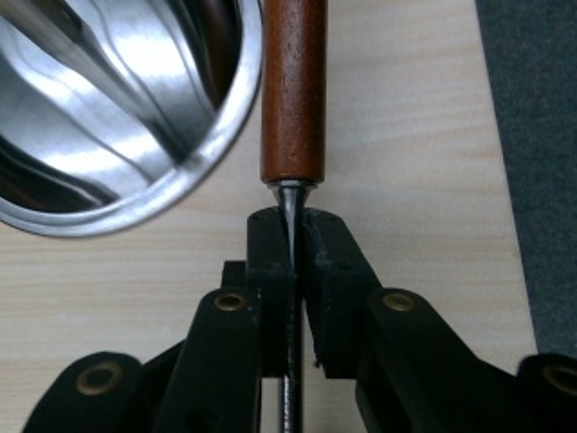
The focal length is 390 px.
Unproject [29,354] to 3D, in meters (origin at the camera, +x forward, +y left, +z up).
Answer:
(0.143, 0.100, -0.054)

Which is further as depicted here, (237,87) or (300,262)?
(237,87)

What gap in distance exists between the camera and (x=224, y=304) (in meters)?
0.073

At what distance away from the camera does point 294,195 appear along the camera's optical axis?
0.320ft

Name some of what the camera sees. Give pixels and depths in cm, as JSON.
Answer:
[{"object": "brown wooden handle", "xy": [291, 92], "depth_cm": 9.2}]

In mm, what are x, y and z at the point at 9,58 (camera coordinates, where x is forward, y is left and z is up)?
(164, 124, 71)

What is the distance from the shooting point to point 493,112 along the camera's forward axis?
147mm

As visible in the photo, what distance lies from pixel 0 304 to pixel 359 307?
0.484 ft

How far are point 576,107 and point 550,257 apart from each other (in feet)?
0.914

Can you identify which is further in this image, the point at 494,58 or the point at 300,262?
the point at 494,58

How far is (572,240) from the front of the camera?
2.357ft

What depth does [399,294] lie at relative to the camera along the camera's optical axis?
7.7 cm

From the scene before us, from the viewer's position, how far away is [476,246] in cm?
13.9

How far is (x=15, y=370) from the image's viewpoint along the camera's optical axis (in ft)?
0.466

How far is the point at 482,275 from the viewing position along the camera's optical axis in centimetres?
13.7

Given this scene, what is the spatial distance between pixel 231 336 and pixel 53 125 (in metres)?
0.142

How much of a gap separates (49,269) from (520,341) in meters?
0.172

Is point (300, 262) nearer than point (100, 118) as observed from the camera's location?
Yes
